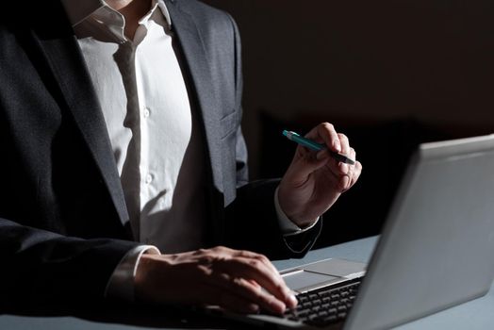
Camera-wise, the shirt cuff located at (x=127, y=273) or the blazer lapel located at (x=82, y=103), which is closer? the shirt cuff
What is the distance between the camera and the teal pen located at (x=316, y=146)? No need to be exact. Spell it out. six feet
Has the point at (x=24, y=41) got more than 3 feet of space between it and the camera? Yes or no? yes
In this picture, how far from the camera is the point at (x=169, y=94)? No need to be exact. Spell it out. seven feet
what depth is the point at (x=201, y=17) at
No need to be exact. Spell it out. seven feet
Could you estimate how far the point at (x=19, y=22) is from the camera? No need to be exact. Spell it out. six feet
